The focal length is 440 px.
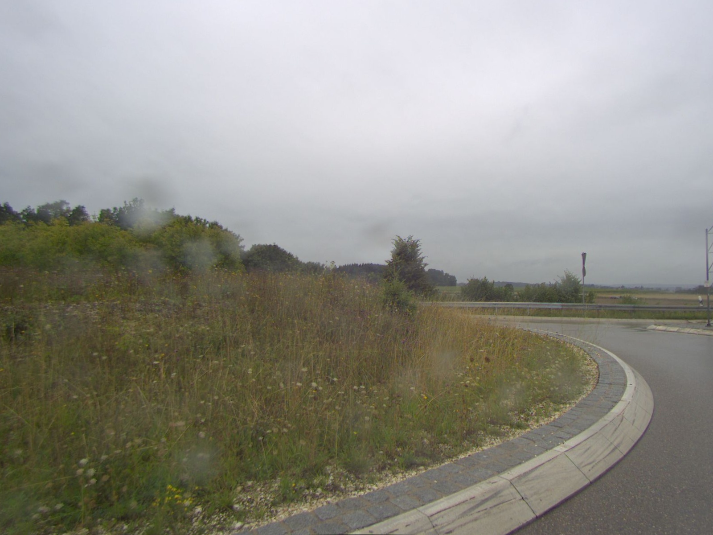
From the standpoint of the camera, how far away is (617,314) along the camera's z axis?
81.1ft

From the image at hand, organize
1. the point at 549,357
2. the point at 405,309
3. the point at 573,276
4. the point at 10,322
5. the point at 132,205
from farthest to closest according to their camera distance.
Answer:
the point at 132,205 → the point at 573,276 → the point at 405,309 → the point at 549,357 → the point at 10,322

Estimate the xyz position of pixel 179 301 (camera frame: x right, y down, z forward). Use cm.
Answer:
(-271, 50, 680)

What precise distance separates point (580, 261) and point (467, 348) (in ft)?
71.7

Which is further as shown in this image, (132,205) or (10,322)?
(132,205)

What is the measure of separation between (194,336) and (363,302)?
4.02 meters

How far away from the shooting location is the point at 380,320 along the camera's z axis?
26.5 ft

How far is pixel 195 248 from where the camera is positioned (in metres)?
11.7

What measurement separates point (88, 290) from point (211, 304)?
6.15 ft

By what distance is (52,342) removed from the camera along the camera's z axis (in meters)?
4.90

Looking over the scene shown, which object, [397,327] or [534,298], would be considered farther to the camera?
[534,298]

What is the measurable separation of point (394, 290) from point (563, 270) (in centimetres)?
2418

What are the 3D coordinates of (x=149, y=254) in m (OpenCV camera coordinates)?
(-5.31, -0.31, 11.39)

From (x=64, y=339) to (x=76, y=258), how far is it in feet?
20.2

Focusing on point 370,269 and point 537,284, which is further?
point 537,284

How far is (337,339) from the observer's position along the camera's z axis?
6088mm

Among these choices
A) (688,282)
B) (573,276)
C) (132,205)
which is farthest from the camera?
(132,205)

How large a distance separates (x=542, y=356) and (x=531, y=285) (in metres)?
25.4

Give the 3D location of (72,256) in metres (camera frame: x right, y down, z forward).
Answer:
(-6.51, -0.25, 10.20)

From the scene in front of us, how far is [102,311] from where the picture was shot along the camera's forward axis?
5.95 m

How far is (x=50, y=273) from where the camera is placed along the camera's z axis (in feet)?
27.6

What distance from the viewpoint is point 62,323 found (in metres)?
5.29

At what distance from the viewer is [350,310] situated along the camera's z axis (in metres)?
8.44
